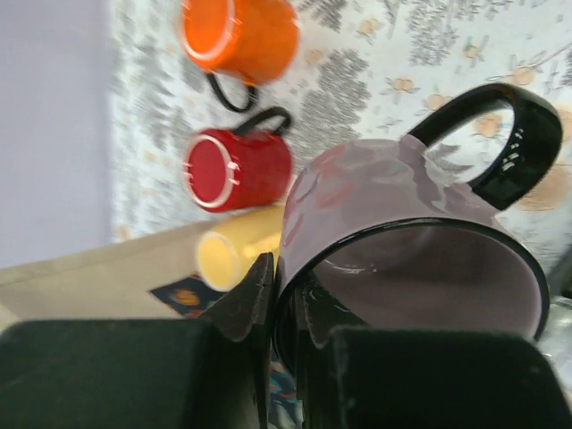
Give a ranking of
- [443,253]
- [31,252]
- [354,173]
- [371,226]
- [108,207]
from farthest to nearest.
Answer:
[108,207] → [31,252] → [443,253] → [354,173] → [371,226]

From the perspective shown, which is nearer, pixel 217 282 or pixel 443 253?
pixel 443 253

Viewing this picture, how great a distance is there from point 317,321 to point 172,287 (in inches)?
10.78

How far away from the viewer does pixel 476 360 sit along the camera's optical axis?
32mm

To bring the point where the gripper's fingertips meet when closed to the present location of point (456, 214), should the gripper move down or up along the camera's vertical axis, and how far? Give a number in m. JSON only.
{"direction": "up", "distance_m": 0.020}

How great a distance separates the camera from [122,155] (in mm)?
567

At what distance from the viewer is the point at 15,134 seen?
1.565ft

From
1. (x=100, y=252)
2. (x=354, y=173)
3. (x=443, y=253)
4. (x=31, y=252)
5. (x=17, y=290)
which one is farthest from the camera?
(x=31, y=252)

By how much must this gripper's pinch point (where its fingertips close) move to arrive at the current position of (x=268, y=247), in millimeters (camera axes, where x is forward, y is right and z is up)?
(165, -15, -7)

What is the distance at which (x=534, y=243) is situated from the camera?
264mm

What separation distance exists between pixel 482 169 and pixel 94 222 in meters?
0.59

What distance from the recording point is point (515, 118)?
3.68 inches

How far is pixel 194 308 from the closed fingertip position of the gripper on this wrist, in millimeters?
192

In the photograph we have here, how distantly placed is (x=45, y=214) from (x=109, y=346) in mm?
612

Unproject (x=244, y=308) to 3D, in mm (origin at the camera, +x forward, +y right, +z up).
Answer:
(88, -11, -23)

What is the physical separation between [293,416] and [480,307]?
0.732 ft

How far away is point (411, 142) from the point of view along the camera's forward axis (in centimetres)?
11.7

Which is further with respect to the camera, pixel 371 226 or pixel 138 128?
pixel 138 128

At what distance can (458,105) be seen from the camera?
10.8 cm

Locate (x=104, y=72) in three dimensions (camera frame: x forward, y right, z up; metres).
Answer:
(0.552, -0.293, 0.232)

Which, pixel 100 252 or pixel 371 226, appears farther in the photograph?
pixel 100 252

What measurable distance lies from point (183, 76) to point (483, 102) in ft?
1.41

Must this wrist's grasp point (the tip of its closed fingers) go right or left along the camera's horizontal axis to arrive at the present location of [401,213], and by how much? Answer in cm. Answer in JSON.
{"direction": "right", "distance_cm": 3.3}

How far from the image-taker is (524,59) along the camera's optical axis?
9.80 inches

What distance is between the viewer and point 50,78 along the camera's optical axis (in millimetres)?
495

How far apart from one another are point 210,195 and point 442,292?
244 mm

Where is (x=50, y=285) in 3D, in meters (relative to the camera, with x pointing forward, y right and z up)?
(0.259, -0.178, -0.051)
